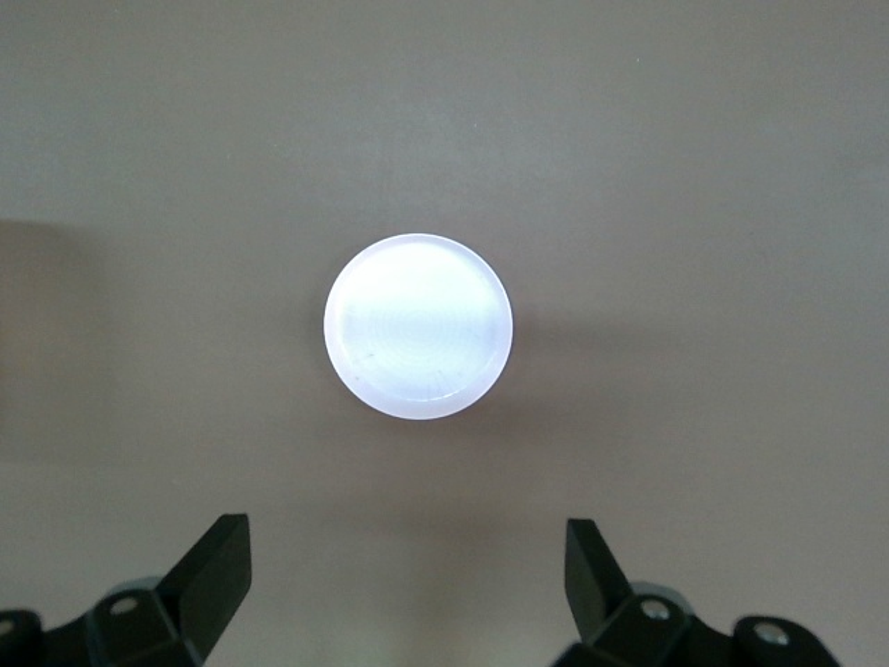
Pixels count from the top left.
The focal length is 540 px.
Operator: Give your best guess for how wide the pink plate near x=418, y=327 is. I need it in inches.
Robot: approx. 7.4 inches
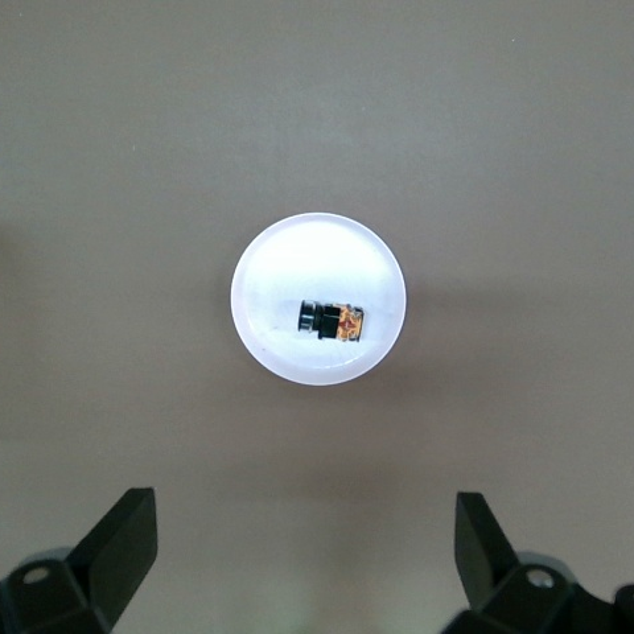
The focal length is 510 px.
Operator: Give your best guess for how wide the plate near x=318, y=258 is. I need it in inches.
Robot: approx. 7.4 inches
